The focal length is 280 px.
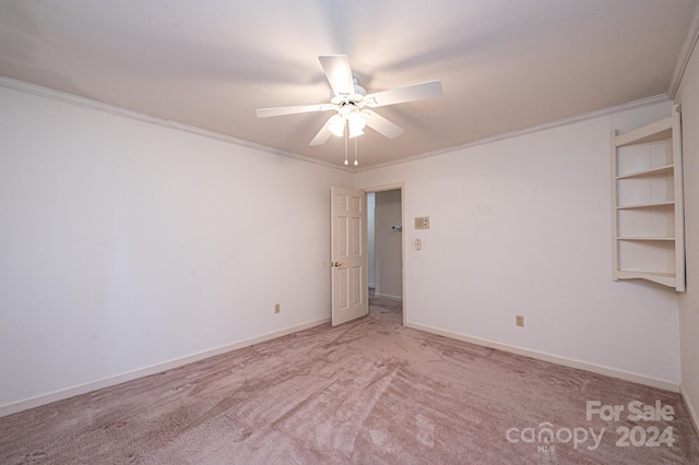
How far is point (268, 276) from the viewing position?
352 centimetres

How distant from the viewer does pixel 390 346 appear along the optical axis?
326 centimetres

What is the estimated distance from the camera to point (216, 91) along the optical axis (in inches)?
87.0

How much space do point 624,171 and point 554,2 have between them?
186cm

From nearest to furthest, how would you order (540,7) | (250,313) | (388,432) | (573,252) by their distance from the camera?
(540,7) < (388,432) < (573,252) < (250,313)

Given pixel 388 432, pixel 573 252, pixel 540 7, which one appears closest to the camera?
pixel 540 7

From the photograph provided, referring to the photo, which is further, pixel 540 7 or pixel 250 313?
pixel 250 313

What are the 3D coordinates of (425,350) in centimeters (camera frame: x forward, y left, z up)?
(312, -85, -132)

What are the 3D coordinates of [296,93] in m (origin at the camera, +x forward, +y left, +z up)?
(2.22, 0.42, 1.10)

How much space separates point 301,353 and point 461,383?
5.31ft

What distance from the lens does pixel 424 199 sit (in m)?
3.85

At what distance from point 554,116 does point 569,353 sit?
229cm

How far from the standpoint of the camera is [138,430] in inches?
73.0

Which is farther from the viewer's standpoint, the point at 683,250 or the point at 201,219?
the point at 201,219

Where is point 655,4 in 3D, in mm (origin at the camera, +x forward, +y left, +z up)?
(1418, -1549, 1151)

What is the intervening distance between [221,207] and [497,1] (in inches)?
115

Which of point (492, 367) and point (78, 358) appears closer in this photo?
point (78, 358)

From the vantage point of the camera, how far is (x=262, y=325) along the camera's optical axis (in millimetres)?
3438

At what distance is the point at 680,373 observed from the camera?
87.4 inches

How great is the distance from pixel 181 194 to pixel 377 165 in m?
2.69

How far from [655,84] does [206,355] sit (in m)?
4.63

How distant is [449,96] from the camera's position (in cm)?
229

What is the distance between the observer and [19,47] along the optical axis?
172 centimetres
